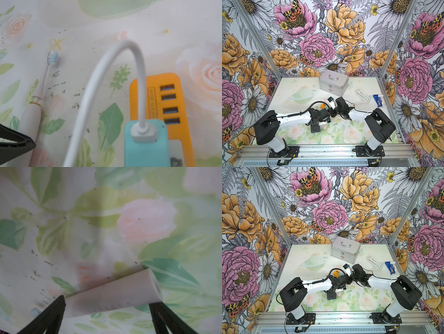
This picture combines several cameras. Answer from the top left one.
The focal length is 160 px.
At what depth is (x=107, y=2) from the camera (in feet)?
0.974

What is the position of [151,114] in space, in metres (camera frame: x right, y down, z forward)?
(0.036, 0.027, 0.143)

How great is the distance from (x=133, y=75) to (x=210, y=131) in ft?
0.338

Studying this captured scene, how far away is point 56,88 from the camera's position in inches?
9.49

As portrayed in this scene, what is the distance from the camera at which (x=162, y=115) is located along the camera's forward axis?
0.456ft

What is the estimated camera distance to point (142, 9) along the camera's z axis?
10.21 inches

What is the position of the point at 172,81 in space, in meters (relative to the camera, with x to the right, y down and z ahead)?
(0.059, 0.000, 0.153)

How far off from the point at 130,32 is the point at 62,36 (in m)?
0.125

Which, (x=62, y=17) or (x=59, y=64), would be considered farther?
(x=62, y=17)

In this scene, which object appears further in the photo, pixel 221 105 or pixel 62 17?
pixel 62 17

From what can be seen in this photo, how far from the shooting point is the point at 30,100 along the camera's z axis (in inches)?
9.77

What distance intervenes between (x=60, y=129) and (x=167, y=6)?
0.221 meters

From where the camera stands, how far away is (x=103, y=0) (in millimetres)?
304

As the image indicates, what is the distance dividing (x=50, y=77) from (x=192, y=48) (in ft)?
0.671

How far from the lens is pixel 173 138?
12.7cm

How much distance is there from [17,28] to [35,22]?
1.91 inches

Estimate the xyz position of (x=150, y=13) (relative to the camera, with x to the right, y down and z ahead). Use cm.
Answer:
(5.9, -9.5, 25.0)

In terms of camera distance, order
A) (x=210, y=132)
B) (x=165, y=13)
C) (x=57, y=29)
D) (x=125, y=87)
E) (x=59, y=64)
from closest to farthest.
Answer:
(x=210, y=132), (x=125, y=87), (x=165, y=13), (x=59, y=64), (x=57, y=29)

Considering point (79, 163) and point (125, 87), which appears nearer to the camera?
point (79, 163)

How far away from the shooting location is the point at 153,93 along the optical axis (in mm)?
153

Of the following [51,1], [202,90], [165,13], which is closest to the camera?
[202,90]

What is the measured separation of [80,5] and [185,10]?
18.8 cm

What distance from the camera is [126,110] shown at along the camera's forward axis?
0.187 m
